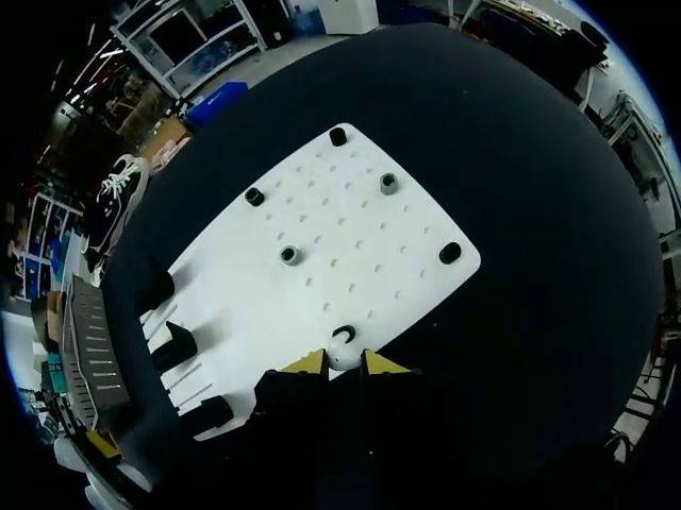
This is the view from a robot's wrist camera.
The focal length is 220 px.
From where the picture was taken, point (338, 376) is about 0.13m away.
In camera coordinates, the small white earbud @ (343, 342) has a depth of 0.13m.
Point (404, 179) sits 0.15m from the camera.
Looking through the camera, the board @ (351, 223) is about 0.15m away.
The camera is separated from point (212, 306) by 0.15m.
